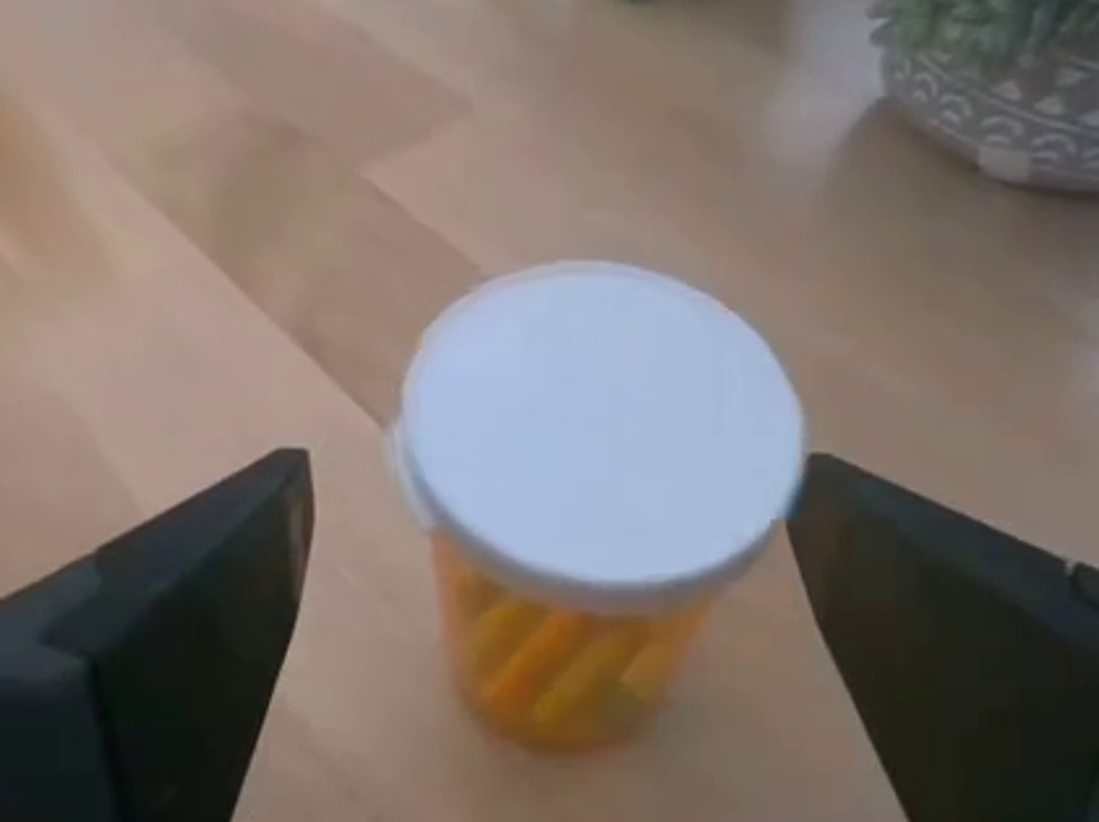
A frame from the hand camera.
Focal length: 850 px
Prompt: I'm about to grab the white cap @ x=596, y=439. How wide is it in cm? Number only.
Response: 4.3

